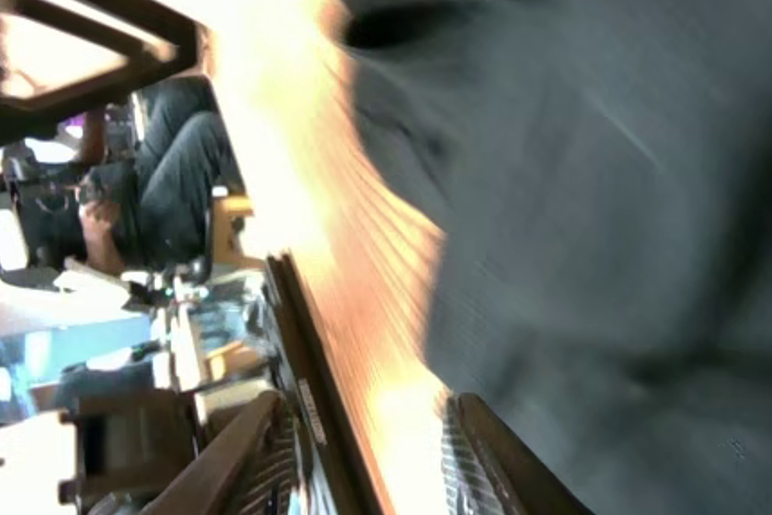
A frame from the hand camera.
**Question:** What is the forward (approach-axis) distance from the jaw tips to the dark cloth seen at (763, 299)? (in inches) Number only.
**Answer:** 1.3

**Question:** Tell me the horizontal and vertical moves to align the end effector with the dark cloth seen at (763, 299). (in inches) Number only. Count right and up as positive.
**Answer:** 3.4, 0.1

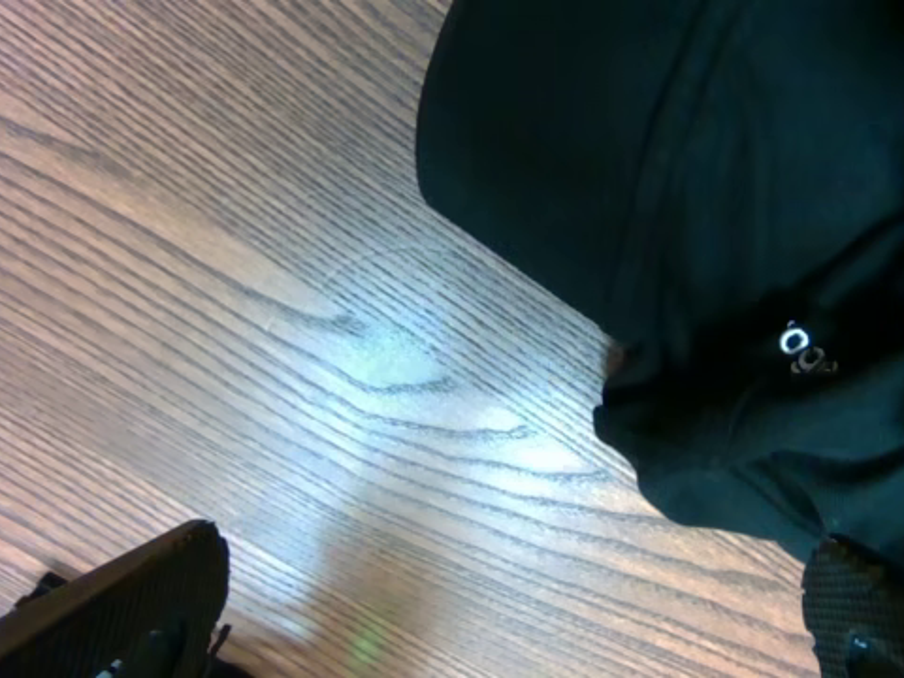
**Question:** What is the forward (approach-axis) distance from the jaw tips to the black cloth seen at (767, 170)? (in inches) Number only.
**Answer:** 3.4

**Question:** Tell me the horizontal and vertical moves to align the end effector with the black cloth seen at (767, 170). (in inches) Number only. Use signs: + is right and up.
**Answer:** 2.5, 1.7

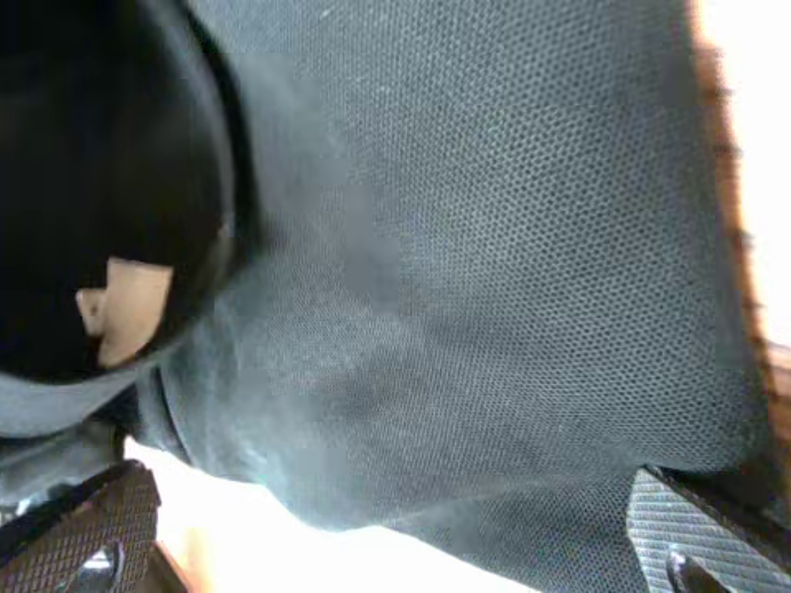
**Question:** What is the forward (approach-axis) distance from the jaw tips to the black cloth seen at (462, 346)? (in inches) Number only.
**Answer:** 1.0

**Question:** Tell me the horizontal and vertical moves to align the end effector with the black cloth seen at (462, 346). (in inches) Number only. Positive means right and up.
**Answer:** 0.6, 0.6

